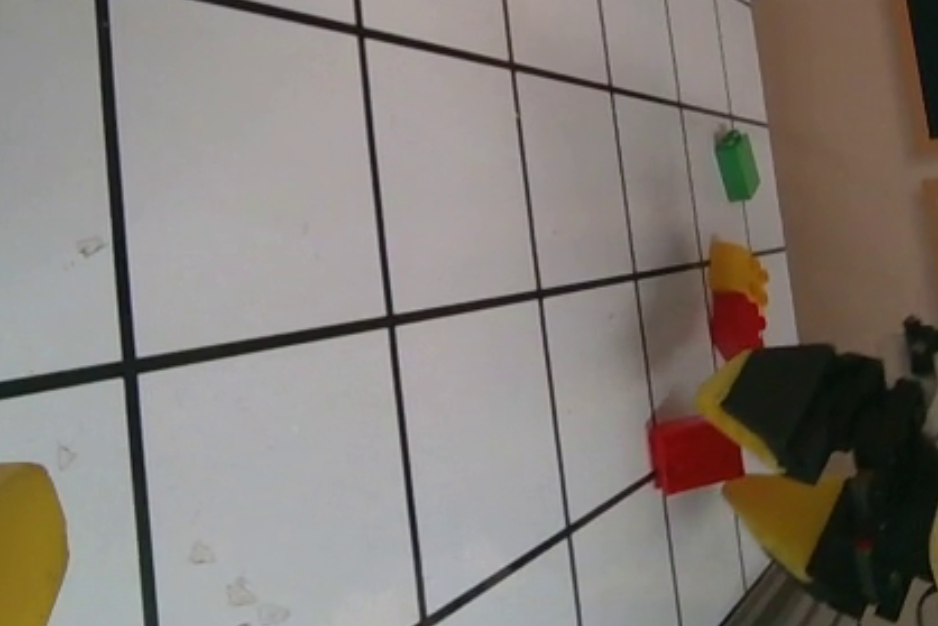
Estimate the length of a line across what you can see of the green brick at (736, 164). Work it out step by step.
Physical size ≈ 4.8 cm
Endpoints: (729, 133), (746, 201)
Size in the image = √((746 − 729)² + (201 − 133)²) = 70 px
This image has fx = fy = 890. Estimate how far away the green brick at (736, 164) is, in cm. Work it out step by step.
Distance = focal length × physical size ÷ size in the image = 890 × 4.8 ÷ 70 = 61.0 cm
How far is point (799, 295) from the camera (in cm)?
74.8
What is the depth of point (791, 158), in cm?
75.6
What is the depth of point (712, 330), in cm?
54.5
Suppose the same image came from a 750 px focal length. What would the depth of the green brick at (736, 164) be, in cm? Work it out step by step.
Distance = focal length × physical size ÷ size in the image = 750 × 4.8 ÷ 70 = 51.4 cm
